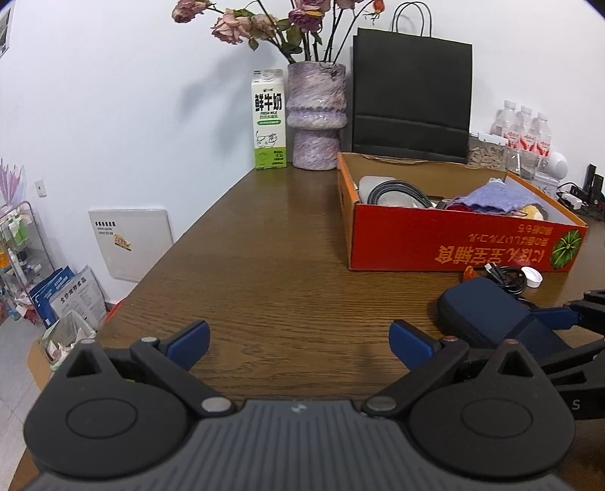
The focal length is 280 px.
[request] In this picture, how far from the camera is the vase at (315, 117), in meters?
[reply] The camera is 0.531 meters from the vase at (315, 117).
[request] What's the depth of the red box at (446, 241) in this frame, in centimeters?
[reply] Roughly 24.7 centimeters from the viewpoint.
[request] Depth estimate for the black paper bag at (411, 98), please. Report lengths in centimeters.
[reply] The camera is 49.1 centimeters from the black paper bag at (411, 98).
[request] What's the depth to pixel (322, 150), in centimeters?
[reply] The camera is 58.3 centimeters from pixel (322, 150).
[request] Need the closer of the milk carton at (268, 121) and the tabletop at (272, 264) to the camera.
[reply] The tabletop is in front.
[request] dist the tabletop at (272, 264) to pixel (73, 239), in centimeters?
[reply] About 127.9 centimeters apart.
